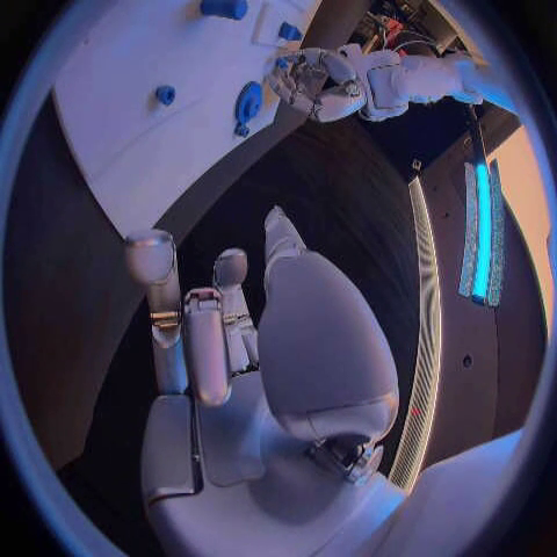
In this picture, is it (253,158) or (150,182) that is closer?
(150,182)

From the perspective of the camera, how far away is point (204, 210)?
32.0cm

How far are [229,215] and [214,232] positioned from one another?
0.054 m

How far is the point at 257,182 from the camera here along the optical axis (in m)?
0.417

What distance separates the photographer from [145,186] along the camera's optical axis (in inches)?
5.12

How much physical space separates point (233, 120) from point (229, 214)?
185 millimetres

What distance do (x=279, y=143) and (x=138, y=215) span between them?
51.9cm

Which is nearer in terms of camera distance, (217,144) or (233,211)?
(217,144)

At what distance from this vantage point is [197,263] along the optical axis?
0.312 metres

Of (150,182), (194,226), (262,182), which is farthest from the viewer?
(262,182)

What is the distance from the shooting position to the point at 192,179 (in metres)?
0.211

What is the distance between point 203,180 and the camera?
0.246 m

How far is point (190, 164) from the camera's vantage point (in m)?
0.185

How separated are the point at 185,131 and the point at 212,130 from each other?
0.058 m

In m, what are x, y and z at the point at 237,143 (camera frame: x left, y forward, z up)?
(0.075, 0.268, 0.220)

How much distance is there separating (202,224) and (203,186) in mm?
85

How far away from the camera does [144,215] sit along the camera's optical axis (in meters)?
0.152

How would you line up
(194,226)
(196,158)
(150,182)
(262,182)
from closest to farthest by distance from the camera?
(150,182) → (196,158) → (194,226) → (262,182)

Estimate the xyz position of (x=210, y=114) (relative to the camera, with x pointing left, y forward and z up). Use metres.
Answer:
(0.085, 0.154, 0.176)

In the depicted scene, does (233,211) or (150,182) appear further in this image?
(233,211)

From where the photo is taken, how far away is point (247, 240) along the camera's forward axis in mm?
384

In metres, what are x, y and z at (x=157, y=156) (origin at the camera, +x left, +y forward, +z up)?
(0.128, 0.122, 0.107)

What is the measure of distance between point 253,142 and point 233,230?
188 mm
